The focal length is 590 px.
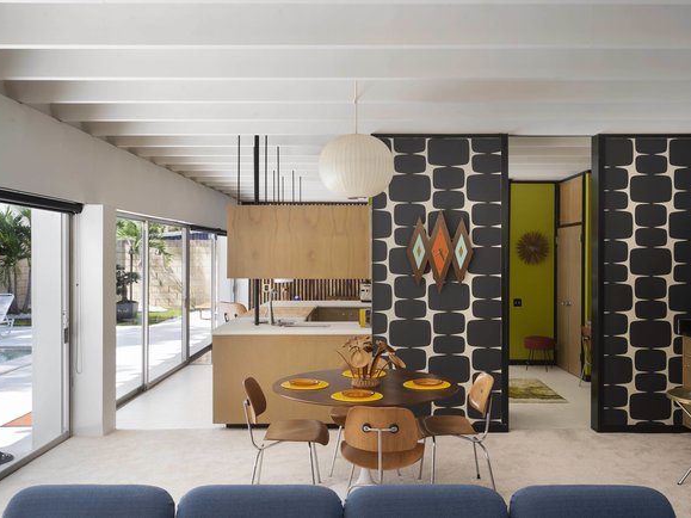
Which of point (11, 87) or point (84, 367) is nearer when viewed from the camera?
point (11, 87)

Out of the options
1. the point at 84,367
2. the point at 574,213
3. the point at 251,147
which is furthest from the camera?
the point at 574,213

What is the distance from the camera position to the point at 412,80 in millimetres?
4445

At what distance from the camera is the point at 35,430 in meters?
5.03

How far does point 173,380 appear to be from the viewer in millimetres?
8132

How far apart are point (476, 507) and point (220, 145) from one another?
5.14m

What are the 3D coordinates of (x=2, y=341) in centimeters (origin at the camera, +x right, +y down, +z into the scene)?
(-258, 63, 445)

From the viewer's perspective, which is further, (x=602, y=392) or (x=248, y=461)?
(x=602, y=392)

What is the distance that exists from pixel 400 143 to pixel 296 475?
3168 mm

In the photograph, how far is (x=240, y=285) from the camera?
43.1 feet

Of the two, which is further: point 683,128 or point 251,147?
point 251,147

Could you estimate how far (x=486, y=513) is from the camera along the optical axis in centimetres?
194

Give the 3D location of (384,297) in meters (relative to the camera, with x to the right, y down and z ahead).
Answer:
(0.38, 0.38, 5.75)

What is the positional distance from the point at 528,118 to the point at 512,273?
4370 mm

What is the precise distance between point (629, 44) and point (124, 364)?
248 inches

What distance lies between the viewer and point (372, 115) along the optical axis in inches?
205

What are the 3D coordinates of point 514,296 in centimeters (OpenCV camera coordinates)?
(262, 58, 920)

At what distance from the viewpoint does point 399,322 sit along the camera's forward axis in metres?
5.75

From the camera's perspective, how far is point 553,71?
12.9 ft

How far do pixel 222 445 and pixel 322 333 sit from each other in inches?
54.4

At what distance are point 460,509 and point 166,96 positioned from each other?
12.0 ft

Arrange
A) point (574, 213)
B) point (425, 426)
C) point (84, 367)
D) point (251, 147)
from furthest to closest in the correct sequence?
point (574, 213) → point (251, 147) → point (84, 367) → point (425, 426)

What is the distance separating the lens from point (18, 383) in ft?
15.7
